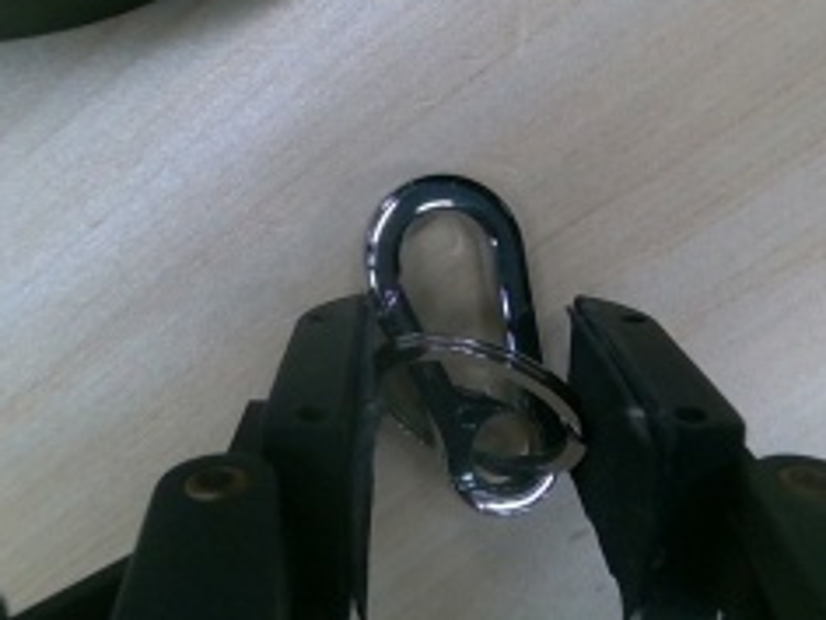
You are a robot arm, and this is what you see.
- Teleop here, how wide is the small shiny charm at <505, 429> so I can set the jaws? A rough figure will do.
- Approximately 0.02 meters.
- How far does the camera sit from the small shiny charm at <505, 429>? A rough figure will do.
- Approximately 0.09 meters.
